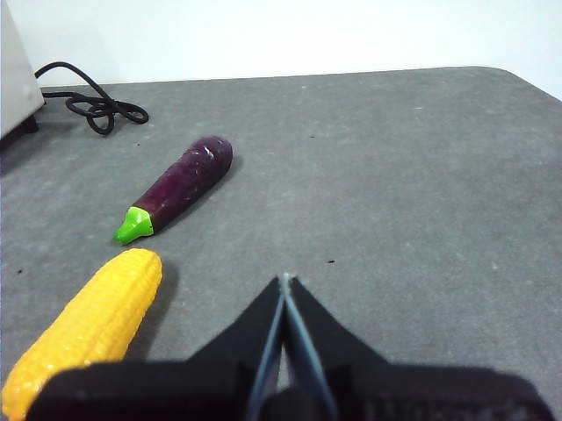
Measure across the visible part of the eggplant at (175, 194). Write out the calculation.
Physical size: about 3.6 cm
Edge pixels: (159, 178), (187, 207)
Size in the image = sqrt((187 - 159)^2 + (207 - 178)^2) = 40 px
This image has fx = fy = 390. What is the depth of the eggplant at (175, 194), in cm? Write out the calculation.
Distance = focal length * physical size / size in the image = 390 * 3.6 / 40 = 35.1 cm
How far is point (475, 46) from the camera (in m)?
0.73
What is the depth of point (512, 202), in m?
0.37
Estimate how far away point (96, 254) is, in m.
0.33
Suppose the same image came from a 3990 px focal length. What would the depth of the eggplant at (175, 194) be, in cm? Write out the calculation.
Distance = focal length * physical size / size in the image = 3990 * 3.6 / 40 = 359.1 cm
